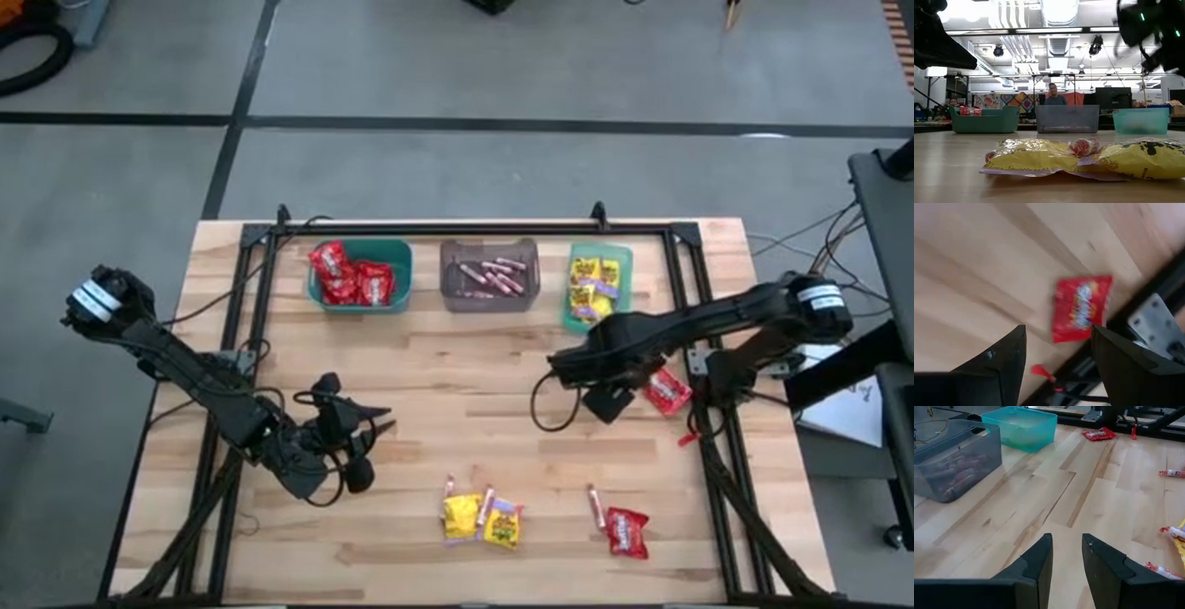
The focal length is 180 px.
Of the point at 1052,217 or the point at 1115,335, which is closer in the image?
the point at 1115,335

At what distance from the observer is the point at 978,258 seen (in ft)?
0.521

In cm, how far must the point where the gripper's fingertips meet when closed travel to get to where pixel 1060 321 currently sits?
10.8

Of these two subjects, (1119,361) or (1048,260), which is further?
(1048,260)

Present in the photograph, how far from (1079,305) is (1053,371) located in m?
0.115

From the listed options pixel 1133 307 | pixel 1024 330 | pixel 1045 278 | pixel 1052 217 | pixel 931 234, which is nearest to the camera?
pixel 1024 330

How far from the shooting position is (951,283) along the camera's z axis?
16.2cm

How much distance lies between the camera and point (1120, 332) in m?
0.231

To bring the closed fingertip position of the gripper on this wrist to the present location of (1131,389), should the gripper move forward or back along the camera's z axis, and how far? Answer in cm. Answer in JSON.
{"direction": "back", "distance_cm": 4.0}

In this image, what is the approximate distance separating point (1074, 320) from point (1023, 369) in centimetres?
13.4

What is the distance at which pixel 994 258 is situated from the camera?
0.536 ft

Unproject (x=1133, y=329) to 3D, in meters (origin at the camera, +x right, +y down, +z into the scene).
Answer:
(0.108, 0.032, 0.238)

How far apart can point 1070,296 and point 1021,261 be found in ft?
0.212

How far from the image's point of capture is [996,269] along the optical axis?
0.169m

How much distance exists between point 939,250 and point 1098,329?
137 mm

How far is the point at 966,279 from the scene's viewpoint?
0.164 meters

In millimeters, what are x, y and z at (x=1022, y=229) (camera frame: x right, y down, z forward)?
(-23, -65, 159)

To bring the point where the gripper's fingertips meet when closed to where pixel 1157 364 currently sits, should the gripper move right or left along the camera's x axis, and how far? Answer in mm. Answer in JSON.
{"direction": "right", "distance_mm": 29}

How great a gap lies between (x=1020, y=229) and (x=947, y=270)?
7.2 cm

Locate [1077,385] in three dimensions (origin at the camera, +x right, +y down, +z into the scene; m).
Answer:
(0.040, 0.115, 0.262)

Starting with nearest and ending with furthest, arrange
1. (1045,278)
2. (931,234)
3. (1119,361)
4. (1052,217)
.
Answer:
(1119,361) < (931,234) < (1052,217) < (1045,278)

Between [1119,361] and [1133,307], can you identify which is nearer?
[1119,361]

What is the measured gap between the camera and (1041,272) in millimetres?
184

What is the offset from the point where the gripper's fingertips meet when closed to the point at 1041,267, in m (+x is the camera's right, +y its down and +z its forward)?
(-0.016, -0.054, 0.073)

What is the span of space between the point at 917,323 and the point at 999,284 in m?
0.084

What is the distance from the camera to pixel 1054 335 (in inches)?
8.83

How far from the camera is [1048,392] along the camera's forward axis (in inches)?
10.22
